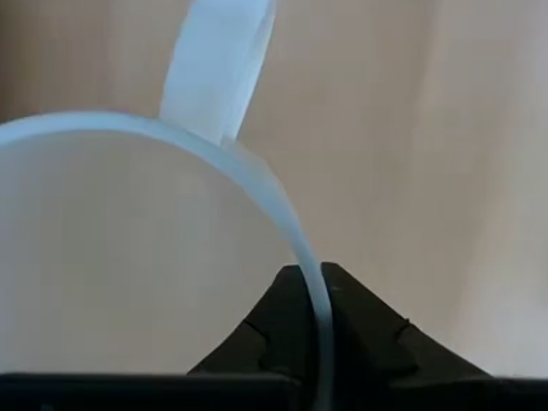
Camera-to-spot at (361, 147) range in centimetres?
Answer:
22.1
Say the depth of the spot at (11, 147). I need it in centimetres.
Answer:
8.6
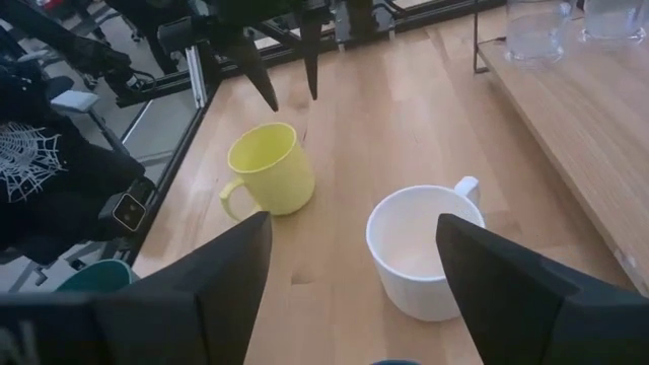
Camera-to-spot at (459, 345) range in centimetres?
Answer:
26.5
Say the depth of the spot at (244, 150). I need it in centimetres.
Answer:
41.9
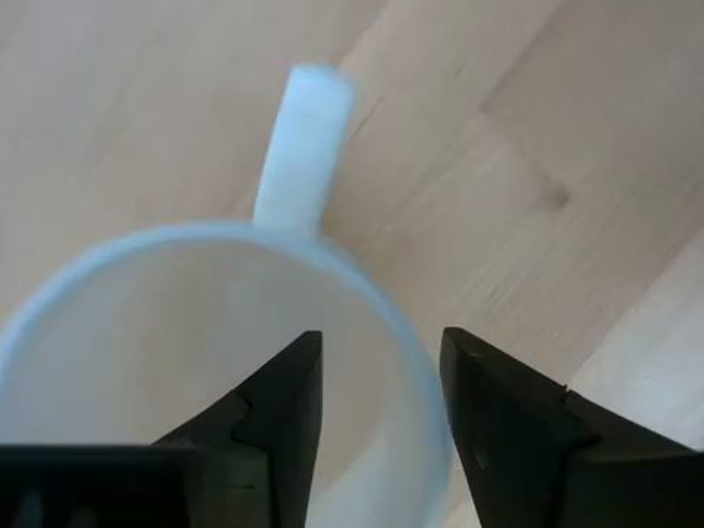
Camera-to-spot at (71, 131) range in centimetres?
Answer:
15.8
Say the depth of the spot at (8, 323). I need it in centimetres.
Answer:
16.4
